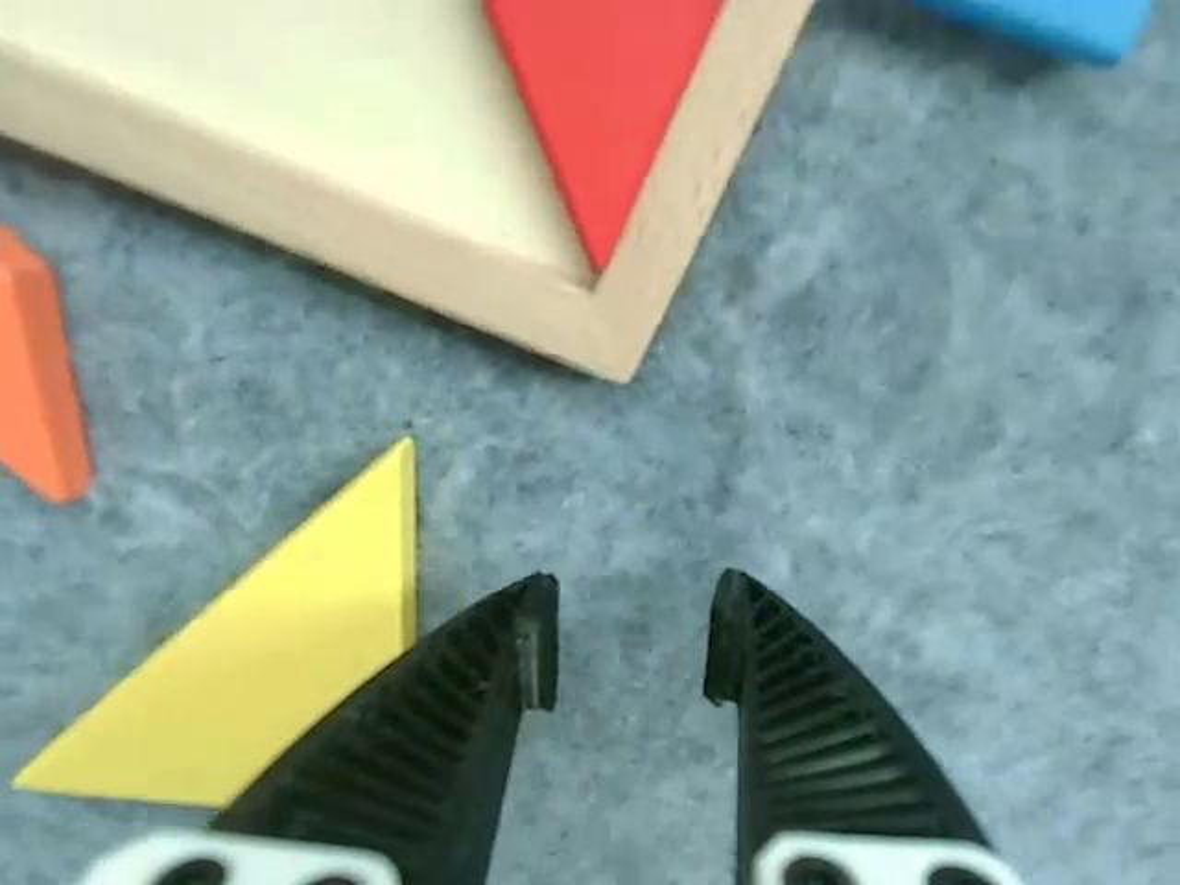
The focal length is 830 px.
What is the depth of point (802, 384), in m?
0.12
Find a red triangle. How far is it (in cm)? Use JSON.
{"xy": [603, 65], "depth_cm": 9.8}
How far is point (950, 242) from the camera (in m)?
0.11
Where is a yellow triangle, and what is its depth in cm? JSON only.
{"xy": [321, 613], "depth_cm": 12.8}
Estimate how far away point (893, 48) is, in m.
0.10
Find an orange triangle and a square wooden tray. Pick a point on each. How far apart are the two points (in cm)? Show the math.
Orange triangle: pixel (43, 432), depth ≈ 11.6 cm
Square wooden tray: pixel (354, 133), depth ≈ 10.7 cm
Difference in the image plane ≈ 6.0 cm
Depth difference = 11.6 - 10.7 = 0.9 cm
Distance = sqrt(difference in the image plane^2 + depth difference^2) = sqrt(6.0^2 + 0.9^2) = 6.1 cm
